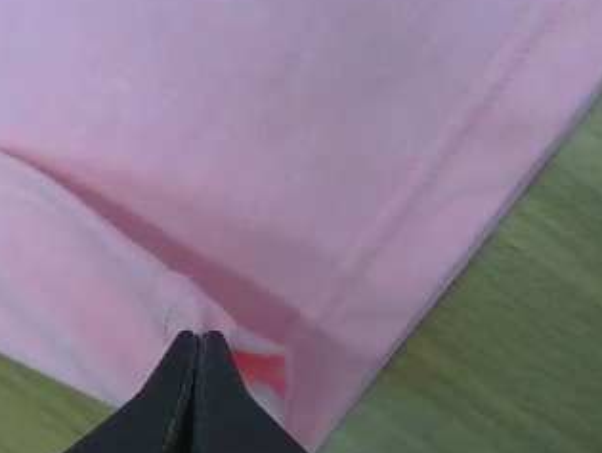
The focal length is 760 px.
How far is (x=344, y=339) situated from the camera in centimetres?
19.3

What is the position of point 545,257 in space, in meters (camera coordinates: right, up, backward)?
(0.058, -0.007, -0.185)

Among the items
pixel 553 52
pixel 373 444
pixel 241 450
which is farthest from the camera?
pixel 373 444

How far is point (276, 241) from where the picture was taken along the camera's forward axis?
19.1cm

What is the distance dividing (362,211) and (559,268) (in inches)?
1.90

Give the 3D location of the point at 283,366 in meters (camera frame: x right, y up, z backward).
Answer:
(-0.005, -0.036, -0.193)

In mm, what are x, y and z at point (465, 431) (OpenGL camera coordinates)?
(42, -52, -195)

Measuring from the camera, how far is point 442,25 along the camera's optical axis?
177mm

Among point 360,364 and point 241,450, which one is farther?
point 360,364

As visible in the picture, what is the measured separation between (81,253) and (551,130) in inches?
4.71

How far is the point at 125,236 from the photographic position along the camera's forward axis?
0.641ft

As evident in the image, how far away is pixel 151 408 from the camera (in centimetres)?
10.1

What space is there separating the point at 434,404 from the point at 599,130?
0.076 metres

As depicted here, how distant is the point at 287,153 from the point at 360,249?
29 mm

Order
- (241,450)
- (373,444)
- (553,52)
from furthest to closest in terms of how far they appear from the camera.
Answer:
1. (373,444)
2. (553,52)
3. (241,450)

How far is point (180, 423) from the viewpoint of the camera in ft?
0.318

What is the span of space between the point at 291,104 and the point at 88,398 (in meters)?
0.099

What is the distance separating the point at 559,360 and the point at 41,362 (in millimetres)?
136

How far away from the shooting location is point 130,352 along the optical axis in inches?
7.81

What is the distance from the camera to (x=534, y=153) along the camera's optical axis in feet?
0.589

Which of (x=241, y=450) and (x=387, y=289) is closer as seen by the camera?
(x=241, y=450)

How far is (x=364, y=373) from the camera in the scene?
0.637 feet

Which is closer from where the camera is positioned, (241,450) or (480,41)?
(241,450)
